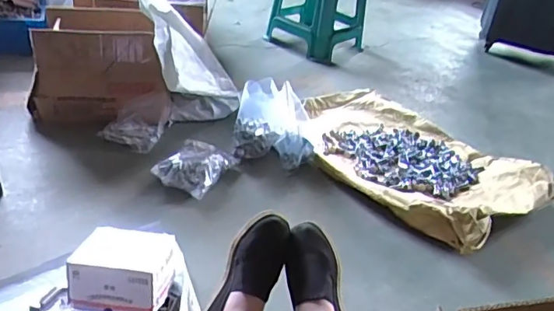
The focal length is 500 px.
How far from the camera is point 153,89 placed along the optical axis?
1.391 m

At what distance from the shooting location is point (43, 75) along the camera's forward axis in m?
1.330

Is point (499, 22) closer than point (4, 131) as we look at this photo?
No

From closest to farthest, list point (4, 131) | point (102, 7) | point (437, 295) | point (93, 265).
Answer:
1. point (93, 265)
2. point (437, 295)
3. point (4, 131)
4. point (102, 7)

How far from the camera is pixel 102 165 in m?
1.272

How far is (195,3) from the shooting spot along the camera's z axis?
1.638 metres

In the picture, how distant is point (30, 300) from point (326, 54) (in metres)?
1.461

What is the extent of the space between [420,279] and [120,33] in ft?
3.110

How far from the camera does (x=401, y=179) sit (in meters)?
1.335

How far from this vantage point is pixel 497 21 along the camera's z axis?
2.219 m

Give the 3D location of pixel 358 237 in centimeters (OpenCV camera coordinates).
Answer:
(18.1, 18.3, 112.5)

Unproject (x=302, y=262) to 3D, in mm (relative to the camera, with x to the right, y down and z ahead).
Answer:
(41, 173, 817)

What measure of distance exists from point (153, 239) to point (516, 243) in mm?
741

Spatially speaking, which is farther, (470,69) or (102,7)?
(470,69)

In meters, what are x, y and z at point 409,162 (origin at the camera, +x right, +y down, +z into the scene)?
(0.371, 0.021, 1.409)

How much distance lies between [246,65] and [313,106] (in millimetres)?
411

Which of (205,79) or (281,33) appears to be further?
(281,33)

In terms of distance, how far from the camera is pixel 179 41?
4.414 ft

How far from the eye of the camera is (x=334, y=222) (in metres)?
1.159

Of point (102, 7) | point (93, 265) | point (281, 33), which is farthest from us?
point (281, 33)

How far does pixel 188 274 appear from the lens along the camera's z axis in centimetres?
94.2

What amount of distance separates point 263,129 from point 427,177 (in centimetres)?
45.6

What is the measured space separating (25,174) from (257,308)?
28.70 inches
